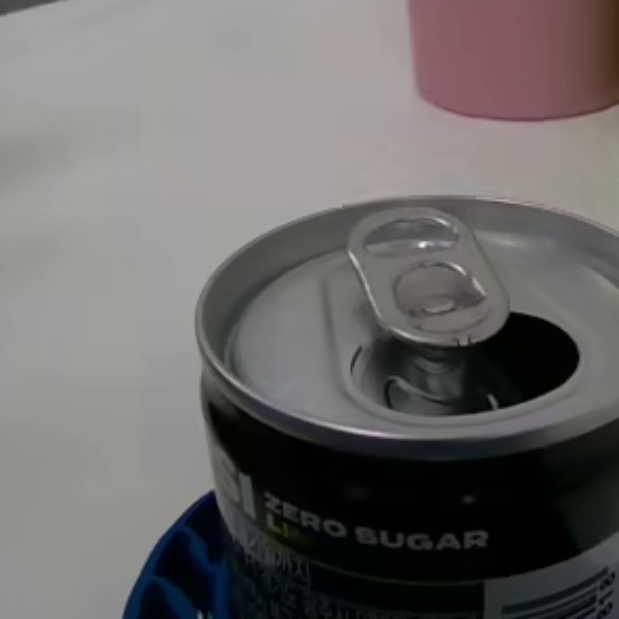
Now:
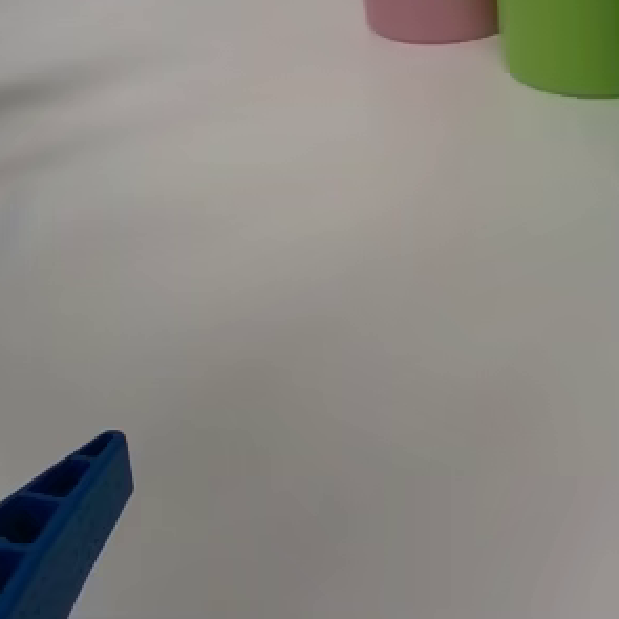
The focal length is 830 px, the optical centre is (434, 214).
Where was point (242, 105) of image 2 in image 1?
[242, 208]
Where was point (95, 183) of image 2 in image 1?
[0, 340]
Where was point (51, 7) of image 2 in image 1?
out of view
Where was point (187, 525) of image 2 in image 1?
out of view
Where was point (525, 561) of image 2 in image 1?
out of view
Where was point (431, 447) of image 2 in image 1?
out of view
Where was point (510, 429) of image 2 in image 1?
out of view
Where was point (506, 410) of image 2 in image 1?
out of view
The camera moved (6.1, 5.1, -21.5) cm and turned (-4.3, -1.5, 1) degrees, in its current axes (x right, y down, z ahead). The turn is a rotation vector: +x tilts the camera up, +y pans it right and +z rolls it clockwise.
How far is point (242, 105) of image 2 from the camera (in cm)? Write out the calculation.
Same point in image 1: (242, 208)
Lens distortion: small
Without the rotation = (242, 208) rotated by (4.3, 1.5, -1) degrees = (264, 149)
Parallax in y = 149 - 105 = 44 px
Pixels from centre = 149 - 214 = -65 px
Depth = (focal length * move down - pixels from centre * move ahead) / parallax = (830 * 5.1 - (-65) * (-21.5)) / 44 = (4233 - 1397.5) / 44 = 2835.5 / 44 = 64.4 cm
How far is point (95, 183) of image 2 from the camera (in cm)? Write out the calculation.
Same point in image 1: (0, 340)
Lens distortion: small
Without the rotation = (0, 340) rotated by (4.3, 1.5, -1) degrees = (33, 283)
Parallax in y = 283 - 183 = 100 px
Pixels from centre = 283 - 214 = 69 px
Depth = (focal length * move down - pixels from centre * move ahead) / parallax = (830 * 5.1 - 69 * (-21.5)) / 100 = (4233 - (-1483.5)) / 100 = 5716.5 / 100 = 57.2 cm
